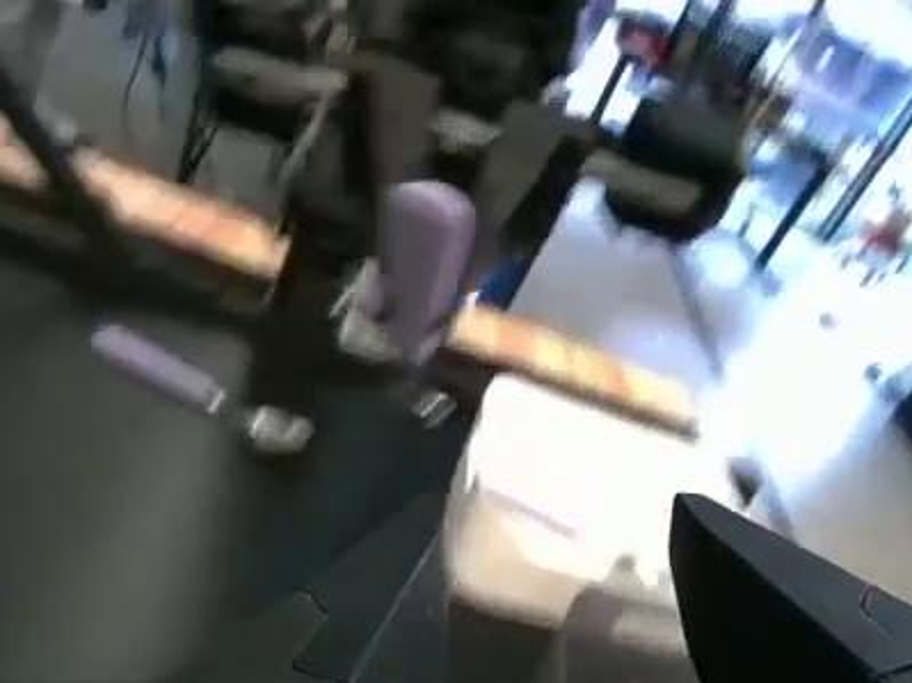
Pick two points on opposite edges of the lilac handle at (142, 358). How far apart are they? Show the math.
Actual size ≈ 10.0 cm
Endpoints: (97, 332), (220, 403)
Size in the image = √((220 − 97)² + (403 − 332)²) = 142 px
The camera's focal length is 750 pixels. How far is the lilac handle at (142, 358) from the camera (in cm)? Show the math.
Depth = focal length × actual size / size in the image = 750 × 10.0 / 142 = 52.8 cm
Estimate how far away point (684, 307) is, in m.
3.587
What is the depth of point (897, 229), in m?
4.227
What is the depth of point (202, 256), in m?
0.628
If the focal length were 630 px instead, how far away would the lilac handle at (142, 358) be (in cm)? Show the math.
Depth = focal length × actual size / size in the image = 630 × 10.0 / 142 = 44.4 cm
